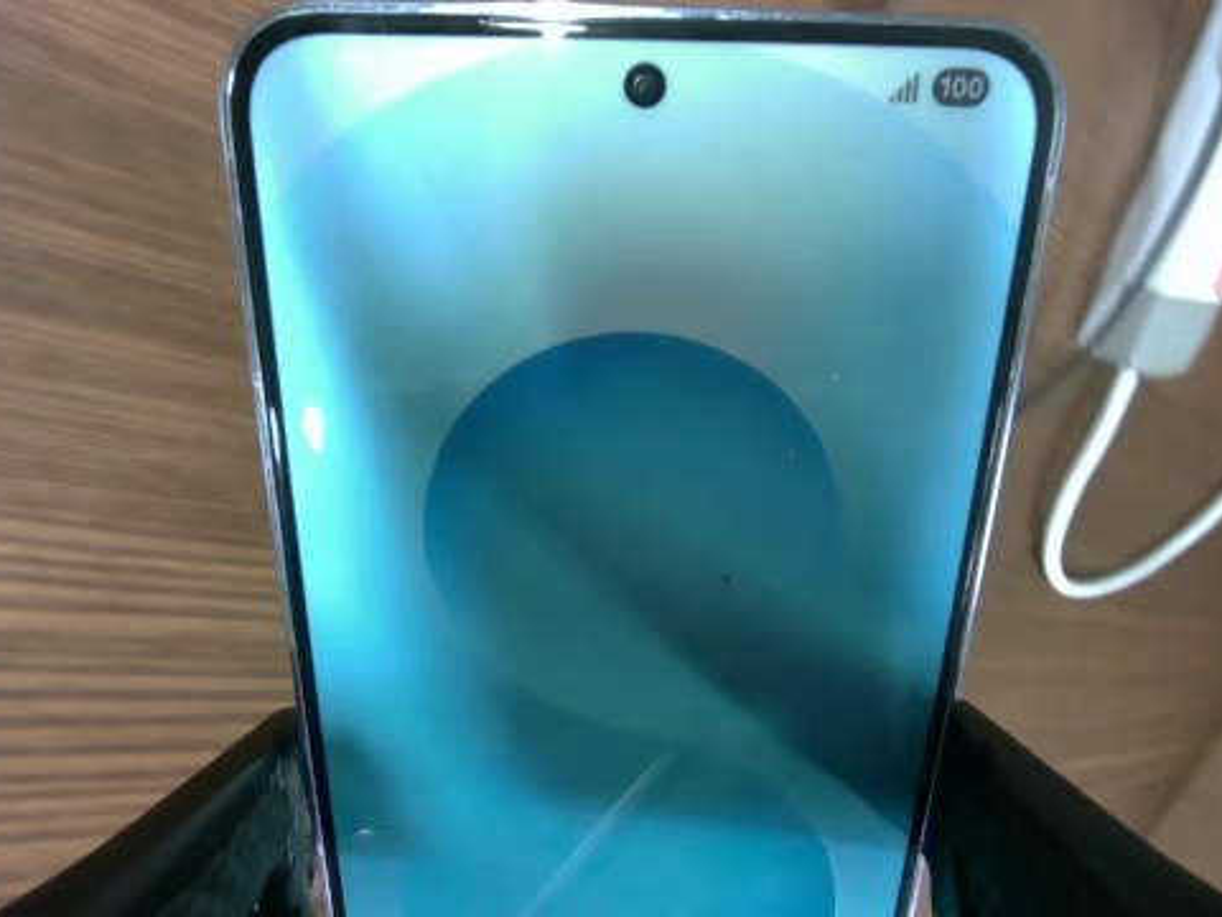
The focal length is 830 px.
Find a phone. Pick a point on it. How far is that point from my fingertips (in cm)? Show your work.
Where the fingertips would meet: pixel (612, 752), depth ≈ 9.5 cm
Phone: pixel (637, 233), depth ≈ 7.2 cm
Forward = object depth − fingertip depth = 7.2 − 9.5 = -2.3 cm
Right of the fingertips ≈ 0.2 cm
Down from the fingertips ≈ -5.4 cm
Total distance = √(forward² + right² + down²) = √((-2.3)² + 0.2² + (-5.4)²) = 5.9 cm
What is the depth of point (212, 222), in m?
0.174
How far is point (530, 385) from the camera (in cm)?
7.6
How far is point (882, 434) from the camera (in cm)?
7.7
